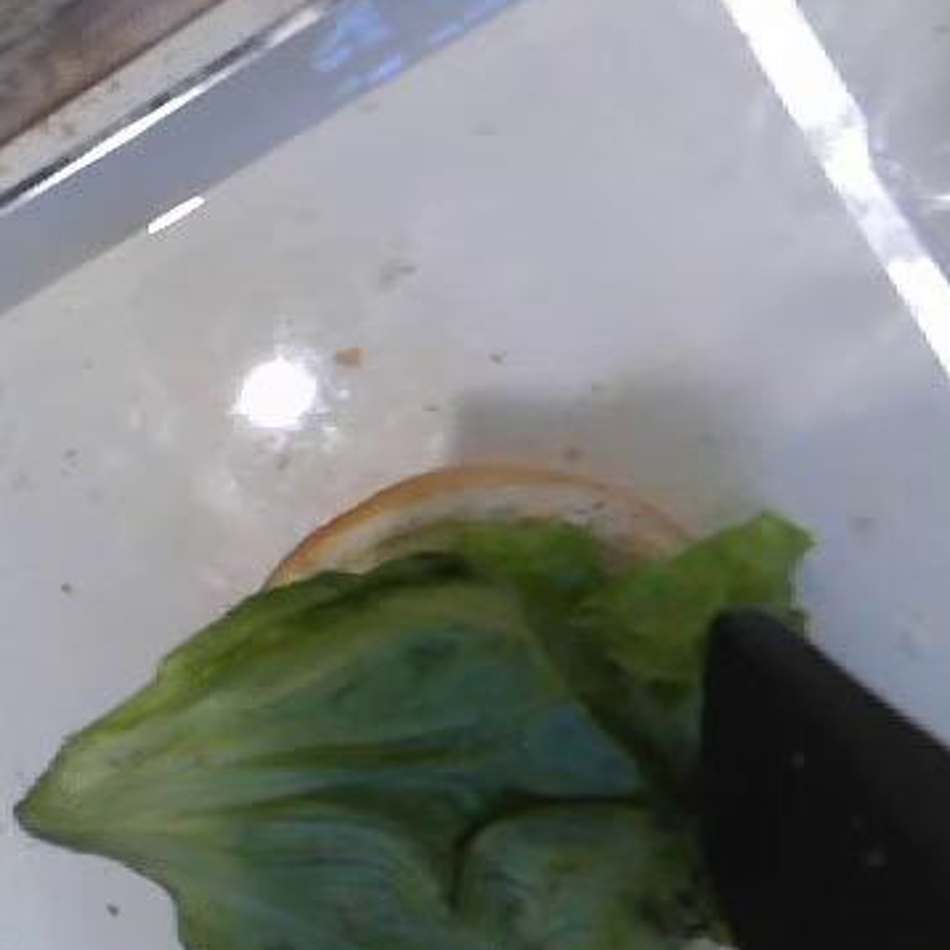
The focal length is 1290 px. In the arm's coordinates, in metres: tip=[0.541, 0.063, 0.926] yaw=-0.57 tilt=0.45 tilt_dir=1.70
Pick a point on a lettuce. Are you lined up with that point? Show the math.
Lettuce: at (399, 786)
Where the gripper would land: (460, 584)
Offset right in the image ≈ -0.007 m
Offset up in the image ≈ -0.025 m
Image right, in the arm's axes = (cos(yaw), sin(yaw)) = (cos(-0.57), sin(-0.57)) = (0.842, -0.540)
Image up, in the arm's axes = (-sin(yaw), cos(yaw)) = (0.540, 0.842)
Move = offset right × image right + offset up × image up = -0.007 × (0.842, -0.540) + (-0.025) × (0.540, 0.842) = (-0.019, -0.017) m
Goal = tip + move = (0.541, 0.063) + (-0.019, -0.017) = (0.522, 0.046) m
Distance to move = √((-0.019)² + (-0.017)²) = 0.025 m
Lined up (within 0.02 m)? 0.025 ≥ 0.02, so no
